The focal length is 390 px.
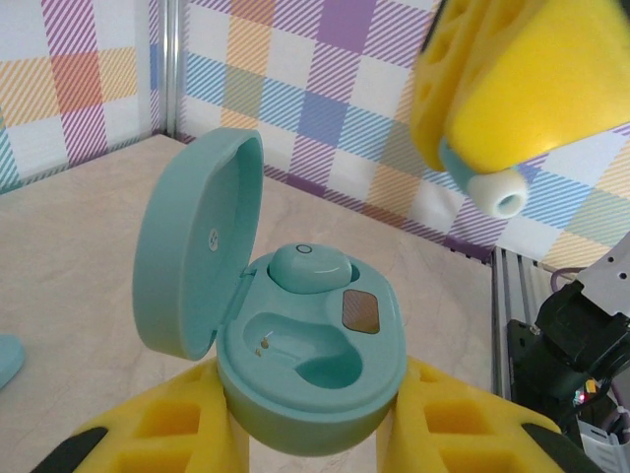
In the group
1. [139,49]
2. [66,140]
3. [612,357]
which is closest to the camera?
[612,357]

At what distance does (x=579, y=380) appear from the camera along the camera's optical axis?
42.0cm

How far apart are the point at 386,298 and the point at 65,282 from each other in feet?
1.532

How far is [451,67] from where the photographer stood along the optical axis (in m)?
0.094

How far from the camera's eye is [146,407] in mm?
67

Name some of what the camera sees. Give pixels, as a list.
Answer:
- lid (198, 247)
- teal charging case (315, 378)

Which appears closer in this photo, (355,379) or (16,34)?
(355,379)

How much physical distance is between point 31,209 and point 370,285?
1.963 feet

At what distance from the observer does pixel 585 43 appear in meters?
0.069

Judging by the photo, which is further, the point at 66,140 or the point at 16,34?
the point at 66,140

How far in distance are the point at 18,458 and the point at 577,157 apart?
0.798 metres

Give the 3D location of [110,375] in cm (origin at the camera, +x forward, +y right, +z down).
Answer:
(36.8, -19.1, 13.2)

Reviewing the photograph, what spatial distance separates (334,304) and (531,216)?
0.722m

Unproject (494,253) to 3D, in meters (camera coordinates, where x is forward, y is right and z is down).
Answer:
(0.728, 0.351, 0.030)

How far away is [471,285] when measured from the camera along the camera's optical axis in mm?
620

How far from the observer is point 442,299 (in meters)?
0.574

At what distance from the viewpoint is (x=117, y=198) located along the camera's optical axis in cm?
60.2

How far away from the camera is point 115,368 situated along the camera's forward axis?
1.232ft
